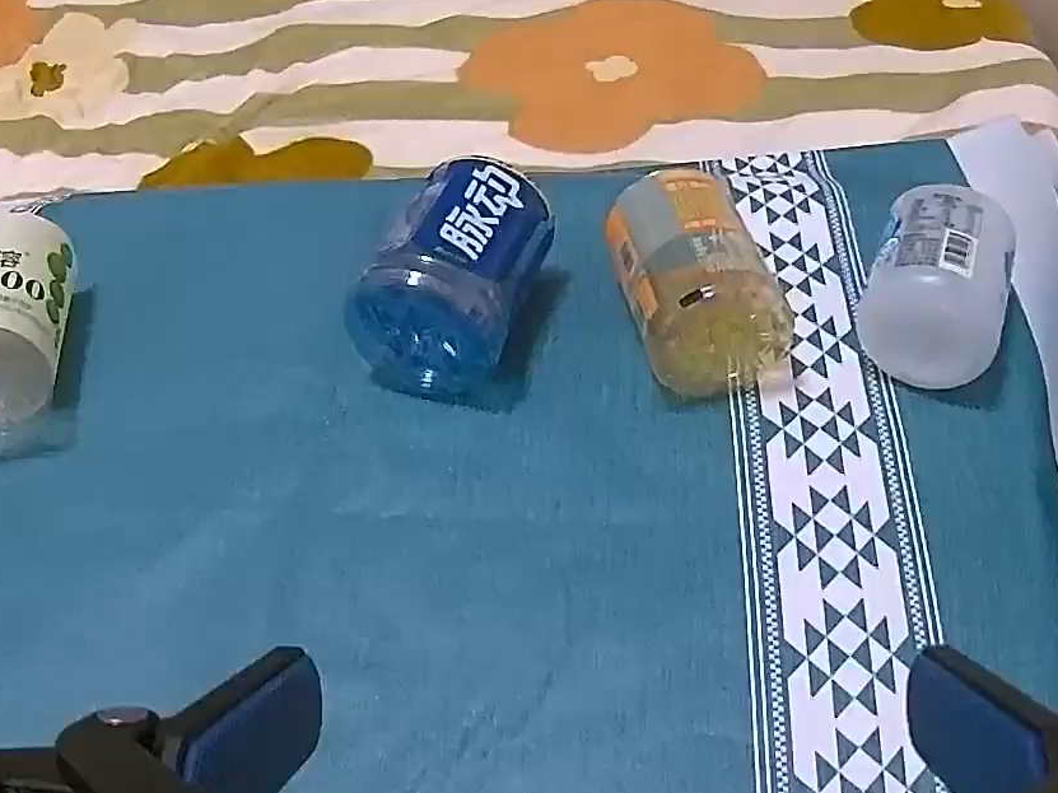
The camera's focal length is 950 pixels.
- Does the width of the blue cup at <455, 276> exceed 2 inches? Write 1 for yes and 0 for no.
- 1
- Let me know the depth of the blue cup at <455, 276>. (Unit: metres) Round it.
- 0.35 metres
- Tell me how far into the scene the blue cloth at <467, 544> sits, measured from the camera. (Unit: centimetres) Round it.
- 35 centimetres
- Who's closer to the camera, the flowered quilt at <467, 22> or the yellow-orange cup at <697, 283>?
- the yellow-orange cup
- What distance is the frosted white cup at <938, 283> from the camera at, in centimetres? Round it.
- 35 centimetres
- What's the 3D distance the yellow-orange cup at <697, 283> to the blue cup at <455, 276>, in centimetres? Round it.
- 9 centimetres
